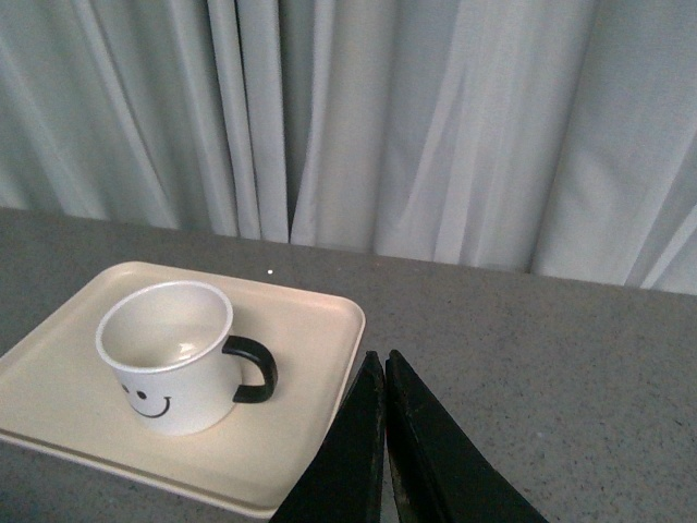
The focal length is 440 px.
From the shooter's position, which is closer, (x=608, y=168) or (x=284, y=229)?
(x=608, y=168)

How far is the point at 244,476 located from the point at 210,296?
13.3 cm

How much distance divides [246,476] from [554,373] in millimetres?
271

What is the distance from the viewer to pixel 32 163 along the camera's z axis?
0.594 meters

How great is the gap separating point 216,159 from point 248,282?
15.3 centimetres

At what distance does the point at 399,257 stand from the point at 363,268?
0.162 ft

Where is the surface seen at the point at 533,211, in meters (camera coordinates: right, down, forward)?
(0.203, -0.061, 0.476)

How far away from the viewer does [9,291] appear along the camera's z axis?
1.578 feet

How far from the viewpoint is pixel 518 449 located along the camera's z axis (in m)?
0.321

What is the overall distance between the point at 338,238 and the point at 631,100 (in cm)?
32.8

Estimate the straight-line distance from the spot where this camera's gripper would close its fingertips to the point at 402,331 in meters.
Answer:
0.332

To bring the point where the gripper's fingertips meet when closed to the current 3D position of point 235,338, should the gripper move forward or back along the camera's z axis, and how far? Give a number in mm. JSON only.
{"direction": "forward", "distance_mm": 208}

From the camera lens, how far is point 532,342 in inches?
16.28

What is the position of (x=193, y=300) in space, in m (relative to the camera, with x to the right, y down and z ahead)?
(-0.125, 0.027, 0.347)

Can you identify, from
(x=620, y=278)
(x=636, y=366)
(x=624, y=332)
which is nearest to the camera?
(x=636, y=366)

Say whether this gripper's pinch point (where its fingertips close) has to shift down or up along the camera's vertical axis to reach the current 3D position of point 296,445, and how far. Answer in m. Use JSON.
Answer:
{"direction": "down", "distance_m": 0.111}

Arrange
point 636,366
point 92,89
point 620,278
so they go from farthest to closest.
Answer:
point 92,89
point 620,278
point 636,366

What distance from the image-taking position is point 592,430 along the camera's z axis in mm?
334

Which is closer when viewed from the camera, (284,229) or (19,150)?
(284,229)

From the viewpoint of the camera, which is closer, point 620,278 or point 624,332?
point 624,332

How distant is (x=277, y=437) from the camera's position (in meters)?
0.329

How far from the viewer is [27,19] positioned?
469 mm

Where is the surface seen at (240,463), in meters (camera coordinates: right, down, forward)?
(-0.078, 0.142, 0.311)

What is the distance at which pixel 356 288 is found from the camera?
0.486 m

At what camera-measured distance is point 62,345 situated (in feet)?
1.339

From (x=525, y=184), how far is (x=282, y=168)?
265mm

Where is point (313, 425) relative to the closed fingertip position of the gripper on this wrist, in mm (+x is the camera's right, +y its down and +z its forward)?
(-36, 101, 237)
